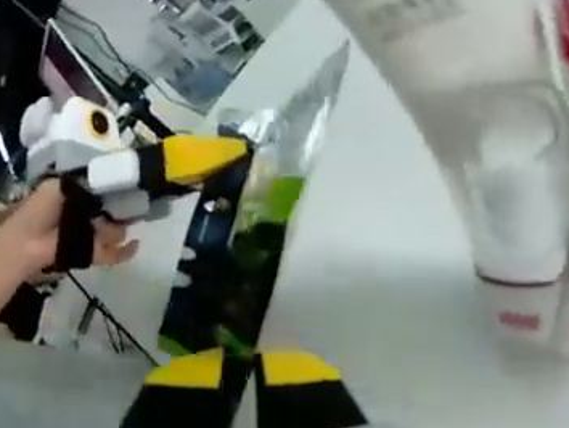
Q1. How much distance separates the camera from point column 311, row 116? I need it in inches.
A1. 7.5 in

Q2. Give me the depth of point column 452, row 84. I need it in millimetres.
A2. 72 mm

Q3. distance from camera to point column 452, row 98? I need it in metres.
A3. 0.075 m

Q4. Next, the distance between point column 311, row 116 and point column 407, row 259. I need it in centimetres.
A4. 10.0 cm

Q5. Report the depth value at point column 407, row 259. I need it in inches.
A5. 7.4 in

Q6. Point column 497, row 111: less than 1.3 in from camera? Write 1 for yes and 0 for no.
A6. 0

